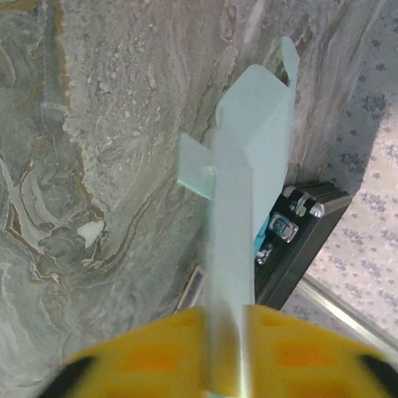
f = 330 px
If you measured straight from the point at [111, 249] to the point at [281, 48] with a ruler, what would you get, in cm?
roughly 21 cm
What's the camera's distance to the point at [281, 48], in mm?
The camera is 259 mm from the point at [281, 48].
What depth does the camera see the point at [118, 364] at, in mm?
It's 63 mm away.
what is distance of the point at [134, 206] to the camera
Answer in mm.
236 mm.
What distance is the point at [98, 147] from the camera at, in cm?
Depth: 18 cm.
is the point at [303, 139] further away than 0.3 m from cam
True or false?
true
